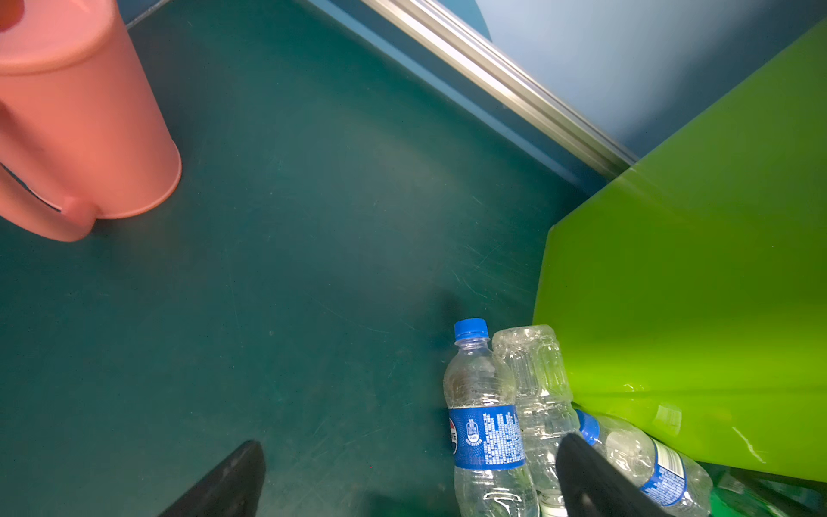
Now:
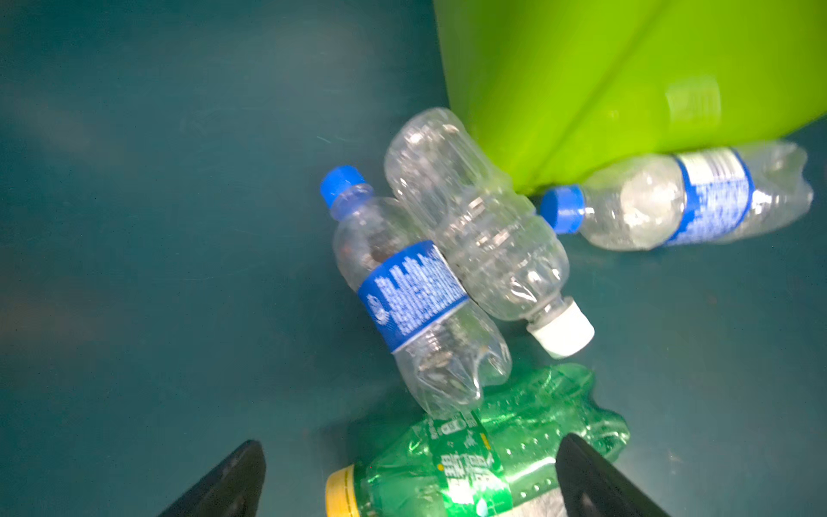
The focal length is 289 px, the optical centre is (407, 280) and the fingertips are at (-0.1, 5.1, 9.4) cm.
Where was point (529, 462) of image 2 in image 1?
out of view
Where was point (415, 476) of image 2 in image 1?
out of view
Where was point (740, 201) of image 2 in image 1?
[677, 491]
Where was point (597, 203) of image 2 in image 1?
[604, 439]
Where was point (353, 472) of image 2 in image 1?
out of view
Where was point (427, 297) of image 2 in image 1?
[512, 448]
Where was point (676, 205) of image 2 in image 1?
[647, 472]
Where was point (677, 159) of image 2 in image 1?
[654, 443]
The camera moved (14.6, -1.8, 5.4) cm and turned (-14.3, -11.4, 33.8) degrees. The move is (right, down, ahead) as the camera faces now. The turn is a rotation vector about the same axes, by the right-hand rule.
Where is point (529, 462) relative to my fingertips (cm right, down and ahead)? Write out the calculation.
Match in image 1: out of view, so can't triangulate
Estimated depth ≈ 13.4 cm
Right of the camera ≈ 5.6 cm
Down from the camera ≈ 7.9 cm
From the fingertips = (right, down, depth) - fingertips = (5.6, 7.9, 13.4) - (-0.1, 5.1, 9.4) = (5.7, 2.8, 4.0) cm
If I closed now, would that point be between the fingertips? no
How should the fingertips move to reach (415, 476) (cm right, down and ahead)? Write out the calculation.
Match in image 1: out of view, so can't triangulate
Estimated depth ≈ 14.4 cm
Right of the camera ≈ 0.4 cm
Down from the camera ≈ 9.1 cm
From the fingertips = (right, down, depth) - fingertips = (0.4, 9.1, 14.4) - (-0.1, 5.1, 9.4) = (0.5, 4.0, 5.0) cm
If I closed now, would that point be between the fingertips? no
